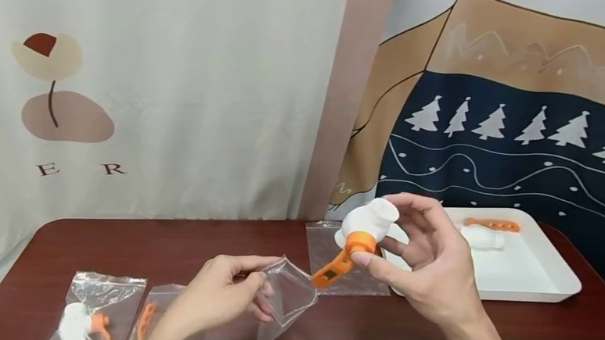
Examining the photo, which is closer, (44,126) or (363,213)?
(363,213)

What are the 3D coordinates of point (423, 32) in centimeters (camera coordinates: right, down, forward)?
(15.4, -19.8, 49.9)

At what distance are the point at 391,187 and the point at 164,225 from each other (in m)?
0.45

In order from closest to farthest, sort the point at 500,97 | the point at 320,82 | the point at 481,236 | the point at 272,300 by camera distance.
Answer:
the point at 272,300 < the point at 320,82 < the point at 500,97 < the point at 481,236

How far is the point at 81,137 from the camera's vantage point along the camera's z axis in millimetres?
563

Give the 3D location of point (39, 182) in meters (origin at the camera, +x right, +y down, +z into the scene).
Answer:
(-0.478, 0.027, 0.611)

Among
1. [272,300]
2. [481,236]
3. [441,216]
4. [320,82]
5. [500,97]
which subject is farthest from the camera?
[481,236]

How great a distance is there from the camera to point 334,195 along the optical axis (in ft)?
2.31

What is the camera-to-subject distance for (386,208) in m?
0.38

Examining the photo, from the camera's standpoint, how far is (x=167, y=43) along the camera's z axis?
1.514 feet

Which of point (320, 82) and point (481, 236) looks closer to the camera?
point (320, 82)

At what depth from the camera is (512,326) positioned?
0.57 metres

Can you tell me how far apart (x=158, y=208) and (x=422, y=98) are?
515 mm

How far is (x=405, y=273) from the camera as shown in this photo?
0.34m

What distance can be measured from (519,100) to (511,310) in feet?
1.11

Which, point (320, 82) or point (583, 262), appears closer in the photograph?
point (320, 82)

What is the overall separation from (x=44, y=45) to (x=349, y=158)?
495 millimetres

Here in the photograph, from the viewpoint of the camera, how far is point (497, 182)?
0.71 meters

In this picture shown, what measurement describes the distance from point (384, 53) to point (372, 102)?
8.5 centimetres

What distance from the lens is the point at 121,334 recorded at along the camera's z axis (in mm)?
523

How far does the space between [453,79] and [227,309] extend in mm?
461

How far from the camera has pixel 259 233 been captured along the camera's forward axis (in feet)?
2.35

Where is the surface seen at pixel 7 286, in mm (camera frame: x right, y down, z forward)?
(-493, 219, 561)
